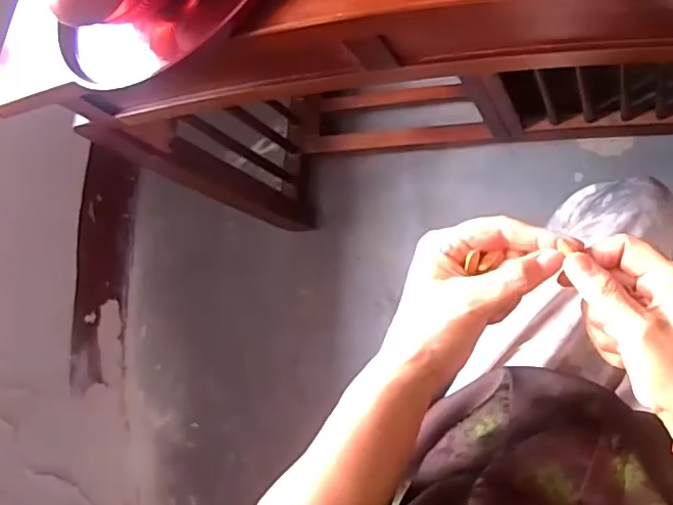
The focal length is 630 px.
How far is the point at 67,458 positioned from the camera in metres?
1.160

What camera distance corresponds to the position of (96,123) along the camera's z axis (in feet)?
2.479

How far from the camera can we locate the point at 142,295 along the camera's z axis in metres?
1.428

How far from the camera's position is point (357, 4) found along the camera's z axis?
46.3cm

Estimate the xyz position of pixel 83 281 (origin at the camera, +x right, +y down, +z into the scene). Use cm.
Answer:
(-57.4, 6.3, 131.4)

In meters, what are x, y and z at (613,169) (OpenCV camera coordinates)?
(0.491, -0.150, 1.039)

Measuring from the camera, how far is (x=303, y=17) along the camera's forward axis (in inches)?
19.17

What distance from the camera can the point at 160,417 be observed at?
1347mm

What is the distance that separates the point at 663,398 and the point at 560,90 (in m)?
0.702

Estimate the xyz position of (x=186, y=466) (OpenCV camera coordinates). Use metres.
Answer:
(-0.353, 0.445, 1.290)

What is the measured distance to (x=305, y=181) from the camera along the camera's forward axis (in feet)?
4.098

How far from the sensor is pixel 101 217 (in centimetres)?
137.5

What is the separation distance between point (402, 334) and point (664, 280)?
0.162 metres

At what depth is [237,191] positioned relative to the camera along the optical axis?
42.79 inches
